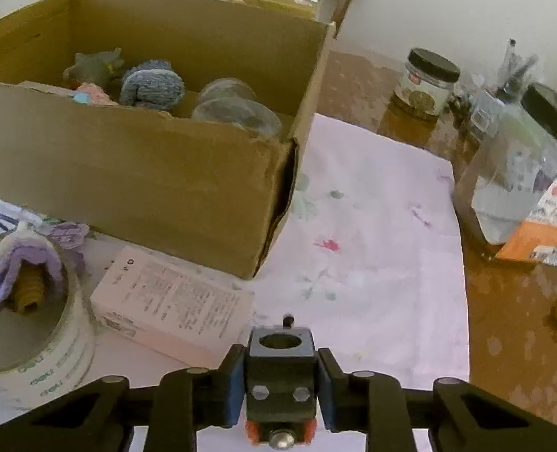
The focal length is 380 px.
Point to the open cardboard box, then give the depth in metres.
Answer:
(127, 168), 0.188 metres

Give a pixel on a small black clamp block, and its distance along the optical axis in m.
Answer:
(277, 377), 0.120 m

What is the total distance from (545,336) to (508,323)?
46mm

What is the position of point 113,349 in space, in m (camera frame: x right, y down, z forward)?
(-0.089, 0.065, 0.188)

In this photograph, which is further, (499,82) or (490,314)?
(499,82)

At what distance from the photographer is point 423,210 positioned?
1.070 ft

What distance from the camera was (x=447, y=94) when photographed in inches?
17.60

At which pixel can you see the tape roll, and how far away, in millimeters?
[16,347], 147 millimeters

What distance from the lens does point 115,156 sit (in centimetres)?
18.3

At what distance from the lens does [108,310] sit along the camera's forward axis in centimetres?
17.5

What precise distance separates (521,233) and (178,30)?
361 millimetres

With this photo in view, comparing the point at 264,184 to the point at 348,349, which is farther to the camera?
the point at 348,349

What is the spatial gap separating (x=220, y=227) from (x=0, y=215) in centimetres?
17.3

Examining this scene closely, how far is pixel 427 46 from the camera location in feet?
3.781

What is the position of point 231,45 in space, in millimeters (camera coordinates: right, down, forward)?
(-44, -175, 344)

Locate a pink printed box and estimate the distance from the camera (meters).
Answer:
(172,306), 0.183 meters

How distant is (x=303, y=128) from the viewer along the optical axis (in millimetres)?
188

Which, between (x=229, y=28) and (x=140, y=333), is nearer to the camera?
(x=140, y=333)

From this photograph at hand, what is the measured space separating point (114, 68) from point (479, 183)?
1.203 feet

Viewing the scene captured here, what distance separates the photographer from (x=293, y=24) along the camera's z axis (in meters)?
0.320

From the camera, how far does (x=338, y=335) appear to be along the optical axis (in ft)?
0.731
